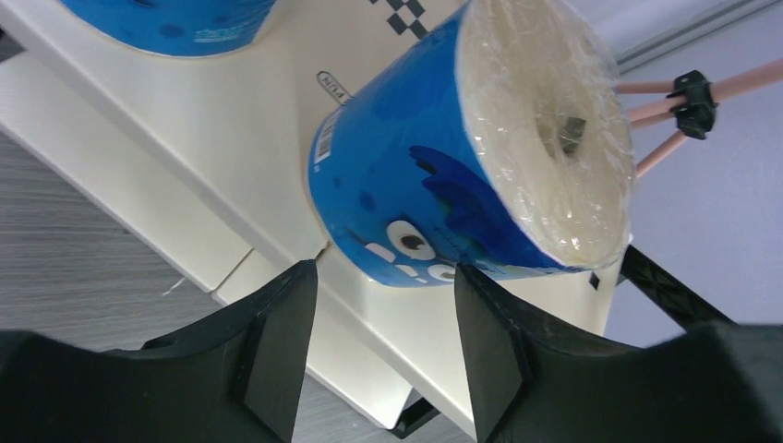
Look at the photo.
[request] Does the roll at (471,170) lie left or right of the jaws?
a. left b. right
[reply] b
